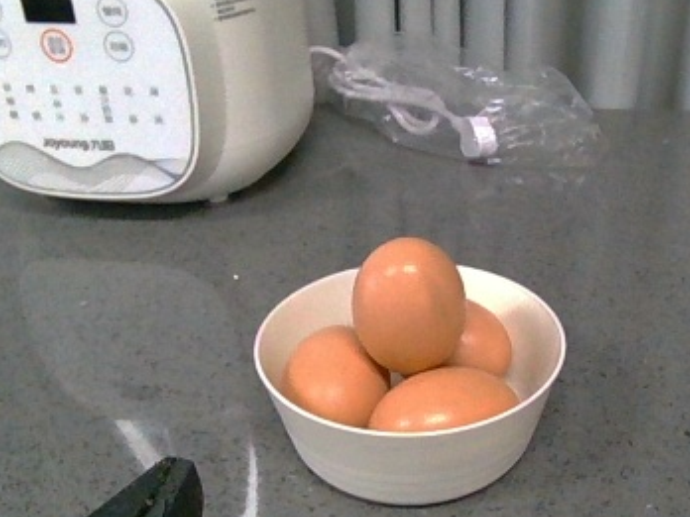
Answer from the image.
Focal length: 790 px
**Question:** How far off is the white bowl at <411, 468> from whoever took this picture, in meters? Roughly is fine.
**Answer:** approximately 0.27 m

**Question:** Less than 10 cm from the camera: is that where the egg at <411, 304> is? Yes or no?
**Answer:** no

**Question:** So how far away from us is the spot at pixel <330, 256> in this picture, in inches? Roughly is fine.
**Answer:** approximately 19 in

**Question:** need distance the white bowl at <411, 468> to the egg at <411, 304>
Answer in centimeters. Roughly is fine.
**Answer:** approximately 6 cm

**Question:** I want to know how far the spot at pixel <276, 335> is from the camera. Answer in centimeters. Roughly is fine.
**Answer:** approximately 32 cm

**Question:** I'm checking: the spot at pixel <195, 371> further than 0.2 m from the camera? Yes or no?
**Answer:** yes

